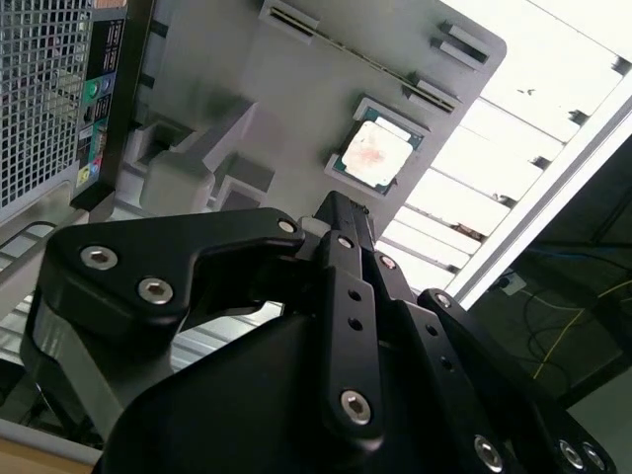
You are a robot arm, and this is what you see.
Measured in 3D, the distance from the spot at (560, 258) to the spot at (323, 169) is 124.9 cm.
The distance from the spot at (306, 120) to the spot at (386, 130) is 6.1 cm.
Between the spot at (560, 258) and the spot at (590, 362), the one more in the foreground is the spot at (560, 258).
The spot at (486, 147) lies at a distance from the spot at (590, 362) of about 166.5 cm.
In this image, the depth of the spot at (323, 169) is roughly 31.9 cm.
Along the camera's viewing axis, the spot at (45, 364) is 7.9 cm out.
As far as I can tell, the spot at (486, 147) is 30.7 cm from the camera.
